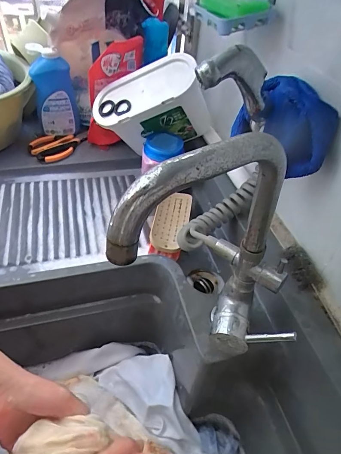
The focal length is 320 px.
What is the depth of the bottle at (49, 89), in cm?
71.1
